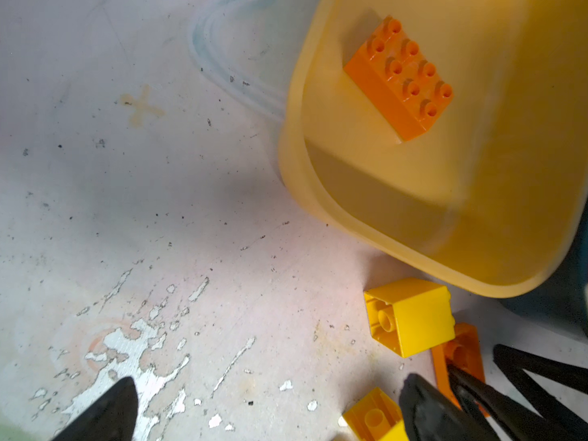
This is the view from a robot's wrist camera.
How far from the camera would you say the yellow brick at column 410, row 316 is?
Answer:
16.1 centimeters
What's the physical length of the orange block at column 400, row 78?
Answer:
6.3 centimeters
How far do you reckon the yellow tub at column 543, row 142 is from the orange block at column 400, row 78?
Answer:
9.4 centimeters
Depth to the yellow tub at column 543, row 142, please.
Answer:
16.5 centimeters
